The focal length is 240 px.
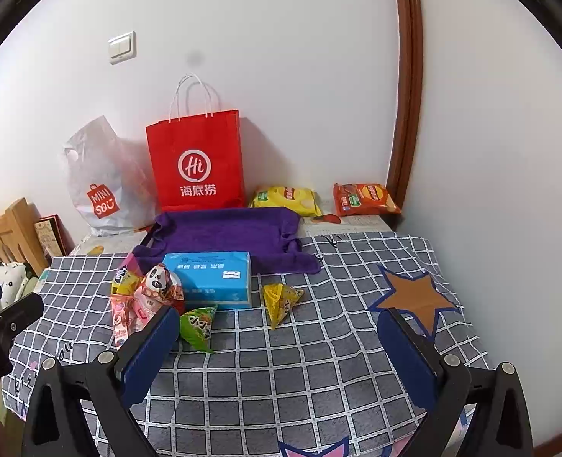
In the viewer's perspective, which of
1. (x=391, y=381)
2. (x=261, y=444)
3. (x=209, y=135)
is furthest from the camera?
(x=209, y=135)

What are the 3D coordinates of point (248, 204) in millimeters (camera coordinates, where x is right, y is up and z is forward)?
(-95, 70, 686)

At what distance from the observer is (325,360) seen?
27.3 cm

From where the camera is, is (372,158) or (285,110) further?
(372,158)

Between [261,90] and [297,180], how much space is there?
0.281m

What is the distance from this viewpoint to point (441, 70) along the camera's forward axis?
1.290 feet

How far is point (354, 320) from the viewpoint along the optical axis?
13.03 inches

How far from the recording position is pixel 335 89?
1.808 ft

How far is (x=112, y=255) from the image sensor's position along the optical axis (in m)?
0.448

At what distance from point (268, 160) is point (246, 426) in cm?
61.7

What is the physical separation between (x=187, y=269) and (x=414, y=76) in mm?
729

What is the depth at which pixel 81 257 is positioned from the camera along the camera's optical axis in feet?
1.395

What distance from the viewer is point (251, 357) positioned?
276 mm

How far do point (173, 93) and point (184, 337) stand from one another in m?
0.581

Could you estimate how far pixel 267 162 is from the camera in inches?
25.80

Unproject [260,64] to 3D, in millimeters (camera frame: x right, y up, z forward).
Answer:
(-50, 422, 499)

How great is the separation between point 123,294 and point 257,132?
50.7 cm

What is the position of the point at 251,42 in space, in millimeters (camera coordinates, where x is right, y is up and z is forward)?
(-73, 475, 462)

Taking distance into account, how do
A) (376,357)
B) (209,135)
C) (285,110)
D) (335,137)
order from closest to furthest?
(376,357) → (209,135) → (285,110) → (335,137)

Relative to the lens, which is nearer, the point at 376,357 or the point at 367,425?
the point at 367,425

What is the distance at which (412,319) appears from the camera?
1.035ft

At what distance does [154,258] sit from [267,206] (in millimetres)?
312

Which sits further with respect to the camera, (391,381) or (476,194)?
(476,194)
